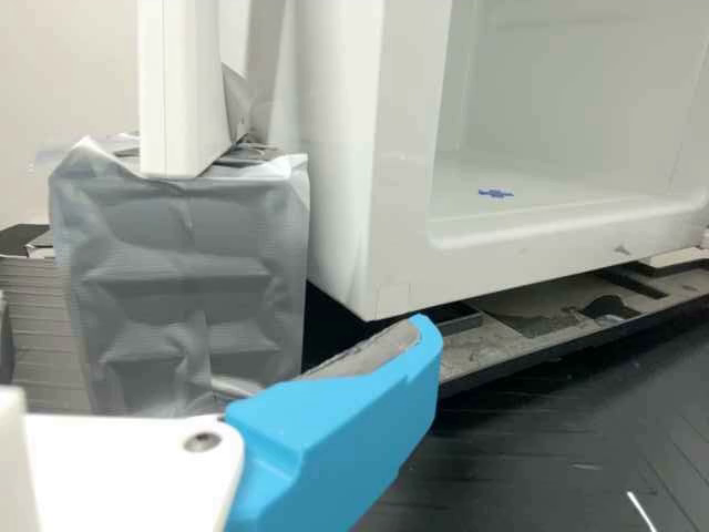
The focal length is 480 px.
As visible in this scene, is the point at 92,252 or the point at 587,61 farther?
the point at 587,61

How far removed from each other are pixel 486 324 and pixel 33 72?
2.956ft

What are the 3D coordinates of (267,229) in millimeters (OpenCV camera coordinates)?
(-36, -14, 192)

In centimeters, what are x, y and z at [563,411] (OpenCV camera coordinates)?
(10.0, 7.2, 23.9)

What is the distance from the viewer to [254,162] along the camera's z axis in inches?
7.99

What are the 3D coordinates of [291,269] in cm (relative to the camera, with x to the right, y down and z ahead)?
(-2.8, 0.2, 20.0)

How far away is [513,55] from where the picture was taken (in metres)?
0.437

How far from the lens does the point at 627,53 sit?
355 millimetres

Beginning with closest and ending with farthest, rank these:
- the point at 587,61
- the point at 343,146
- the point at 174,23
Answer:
the point at 174,23 → the point at 343,146 → the point at 587,61

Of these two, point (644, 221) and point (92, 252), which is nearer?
point (92, 252)

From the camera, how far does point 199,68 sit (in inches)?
6.98

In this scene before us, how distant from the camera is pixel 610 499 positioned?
19.4cm

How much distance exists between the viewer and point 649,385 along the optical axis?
262 mm

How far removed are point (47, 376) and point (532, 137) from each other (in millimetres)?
397

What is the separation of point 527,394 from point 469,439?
0.164ft

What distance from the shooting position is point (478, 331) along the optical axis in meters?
0.256

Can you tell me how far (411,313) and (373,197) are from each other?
74mm

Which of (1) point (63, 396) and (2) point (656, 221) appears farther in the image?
(2) point (656, 221)

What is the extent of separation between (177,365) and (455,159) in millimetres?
337

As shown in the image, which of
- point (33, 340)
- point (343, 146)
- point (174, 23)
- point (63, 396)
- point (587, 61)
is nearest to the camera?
point (174, 23)

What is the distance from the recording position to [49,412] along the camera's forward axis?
0.223 metres

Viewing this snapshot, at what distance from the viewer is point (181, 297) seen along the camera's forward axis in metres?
0.197

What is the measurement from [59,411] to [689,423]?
0.297 meters
